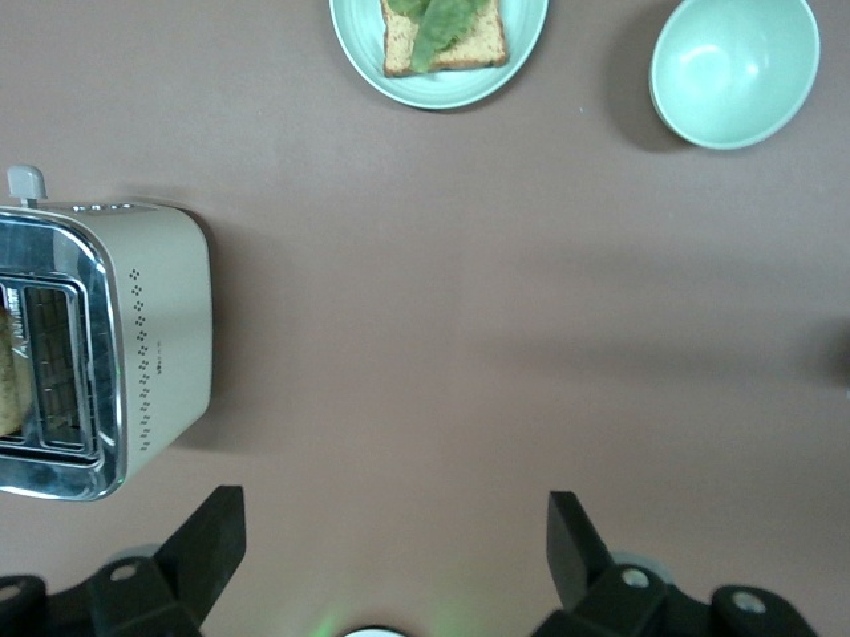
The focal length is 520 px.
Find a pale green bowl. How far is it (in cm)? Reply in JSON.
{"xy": [733, 69], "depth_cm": 47.1}
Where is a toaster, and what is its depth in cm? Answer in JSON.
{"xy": [108, 345], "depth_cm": 40.6}
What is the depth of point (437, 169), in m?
0.525
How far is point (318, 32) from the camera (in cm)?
49.9
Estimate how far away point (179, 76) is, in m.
0.518
